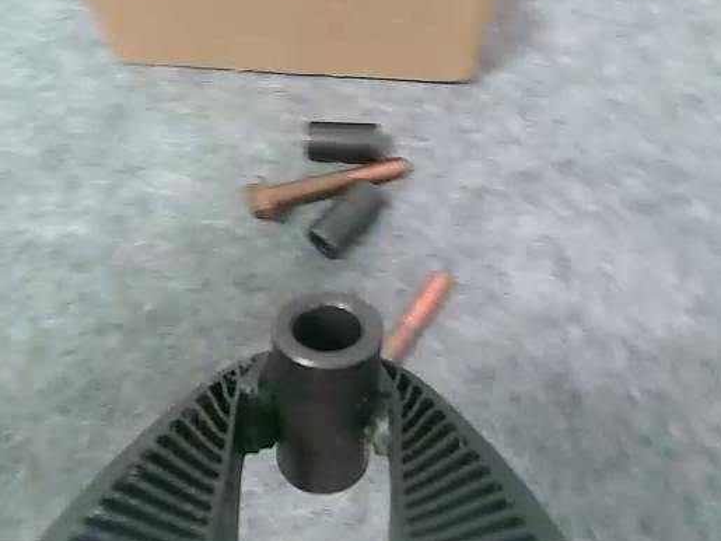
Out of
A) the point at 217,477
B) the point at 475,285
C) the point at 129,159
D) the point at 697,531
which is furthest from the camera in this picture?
the point at 129,159

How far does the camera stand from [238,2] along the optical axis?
0.287 meters

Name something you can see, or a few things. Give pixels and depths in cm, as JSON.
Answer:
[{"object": "sleeve", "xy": [321, 444], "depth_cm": 11.4}]

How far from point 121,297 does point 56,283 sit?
0.030 meters

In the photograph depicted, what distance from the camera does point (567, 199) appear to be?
29.1 centimetres

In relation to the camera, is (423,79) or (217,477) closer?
(217,477)

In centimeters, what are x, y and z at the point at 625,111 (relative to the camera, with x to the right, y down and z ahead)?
(13.1, -7.9, 31.3)

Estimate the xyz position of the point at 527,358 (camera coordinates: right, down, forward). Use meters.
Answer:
(0.068, 0.036, 0.258)

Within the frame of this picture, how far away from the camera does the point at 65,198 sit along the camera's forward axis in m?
0.294

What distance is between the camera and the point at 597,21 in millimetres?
341

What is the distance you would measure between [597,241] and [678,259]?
0.035 m

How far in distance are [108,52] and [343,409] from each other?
0.978 ft

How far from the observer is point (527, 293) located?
27.0 cm

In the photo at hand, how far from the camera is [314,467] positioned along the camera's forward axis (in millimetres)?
121

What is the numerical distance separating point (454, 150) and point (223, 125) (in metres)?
0.114

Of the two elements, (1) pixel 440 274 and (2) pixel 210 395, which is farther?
(1) pixel 440 274

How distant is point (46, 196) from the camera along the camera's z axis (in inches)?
11.61

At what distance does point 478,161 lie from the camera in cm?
30.1
